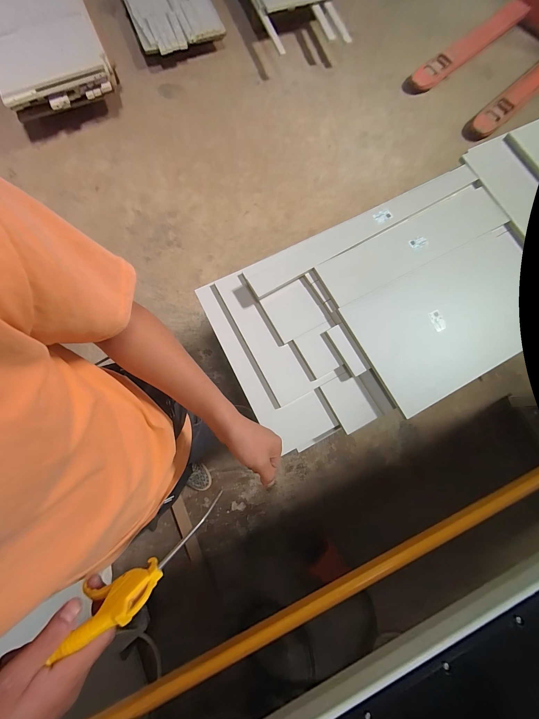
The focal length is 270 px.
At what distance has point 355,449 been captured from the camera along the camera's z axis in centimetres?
136.0

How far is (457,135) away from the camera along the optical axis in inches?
63.55

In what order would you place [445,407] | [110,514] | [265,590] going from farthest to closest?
[445,407] → [265,590] → [110,514]

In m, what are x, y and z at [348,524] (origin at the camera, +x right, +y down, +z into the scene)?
(0.358, 0.750, 1.208)

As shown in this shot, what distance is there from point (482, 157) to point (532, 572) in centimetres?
111.5

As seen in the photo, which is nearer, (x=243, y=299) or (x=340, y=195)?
(x=243, y=299)

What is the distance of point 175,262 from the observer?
1.600m

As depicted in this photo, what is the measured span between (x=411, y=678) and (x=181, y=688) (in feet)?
1.459

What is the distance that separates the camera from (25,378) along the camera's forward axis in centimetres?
18.2

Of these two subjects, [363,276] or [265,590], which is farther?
[265,590]

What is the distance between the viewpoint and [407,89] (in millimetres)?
1617

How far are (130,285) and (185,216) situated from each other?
1638mm

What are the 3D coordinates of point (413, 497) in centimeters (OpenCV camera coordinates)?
(64.5, 61.8, 119.2)

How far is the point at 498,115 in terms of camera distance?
60.56 inches

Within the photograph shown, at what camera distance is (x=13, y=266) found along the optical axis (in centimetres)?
16.0

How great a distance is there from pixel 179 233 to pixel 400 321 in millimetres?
1435

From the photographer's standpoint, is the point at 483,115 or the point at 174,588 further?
the point at 483,115

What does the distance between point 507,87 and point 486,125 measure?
0.274 meters

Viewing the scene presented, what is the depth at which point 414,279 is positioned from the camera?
789mm

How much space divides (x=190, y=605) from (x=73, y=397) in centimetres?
137.6

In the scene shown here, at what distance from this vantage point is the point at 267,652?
1.195 m

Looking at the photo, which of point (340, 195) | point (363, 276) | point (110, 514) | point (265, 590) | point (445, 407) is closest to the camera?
point (110, 514)

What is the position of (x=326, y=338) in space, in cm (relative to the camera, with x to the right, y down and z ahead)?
(17.1, -6.4, 79.4)
